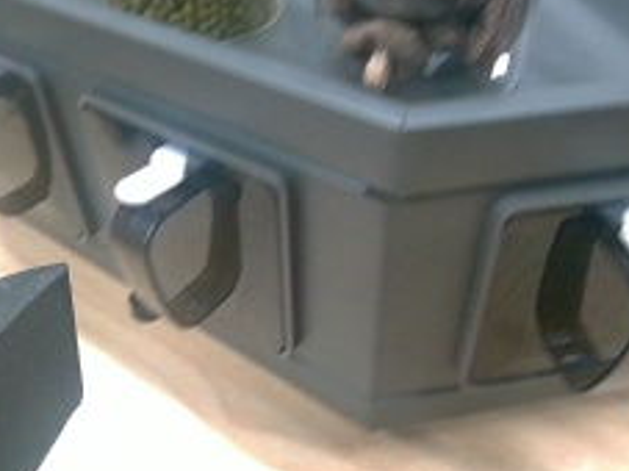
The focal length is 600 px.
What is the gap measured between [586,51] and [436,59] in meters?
0.068

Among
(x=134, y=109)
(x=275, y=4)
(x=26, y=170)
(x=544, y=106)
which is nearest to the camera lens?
(x=544, y=106)

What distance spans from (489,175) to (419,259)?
0.092 ft

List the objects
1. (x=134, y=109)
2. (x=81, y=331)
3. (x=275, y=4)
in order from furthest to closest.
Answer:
1. (x=81, y=331)
2. (x=275, y=4)
3. (x=134, y=109)

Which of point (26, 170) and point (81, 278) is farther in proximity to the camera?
point (81, 278)

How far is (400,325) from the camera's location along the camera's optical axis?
172 millimetres

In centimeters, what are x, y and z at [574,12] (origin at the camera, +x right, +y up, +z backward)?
(9.2, 7.9, -21.5)

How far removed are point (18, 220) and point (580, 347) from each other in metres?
0.284

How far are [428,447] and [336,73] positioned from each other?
0.463 ft

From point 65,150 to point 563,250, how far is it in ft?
0.565

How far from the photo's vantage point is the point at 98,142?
197 mm

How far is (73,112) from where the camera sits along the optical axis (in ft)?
0.668

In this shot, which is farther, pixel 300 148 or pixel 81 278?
pixel 81 278

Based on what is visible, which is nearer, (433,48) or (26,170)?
(433,48)

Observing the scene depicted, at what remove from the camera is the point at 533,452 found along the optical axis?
8.83 inches

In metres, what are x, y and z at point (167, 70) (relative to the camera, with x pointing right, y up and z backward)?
(-0.040, 0.044, -0.162)

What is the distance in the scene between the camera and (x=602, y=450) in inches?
8.82

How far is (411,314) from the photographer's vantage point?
6.69 inches

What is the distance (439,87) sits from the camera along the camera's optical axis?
161mm

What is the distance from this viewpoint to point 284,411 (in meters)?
0.240

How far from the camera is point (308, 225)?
0.532 ft

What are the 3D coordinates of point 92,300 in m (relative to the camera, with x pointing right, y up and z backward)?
(-0.105, -0.031, -0.283)

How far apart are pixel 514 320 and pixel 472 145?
69 millimetres
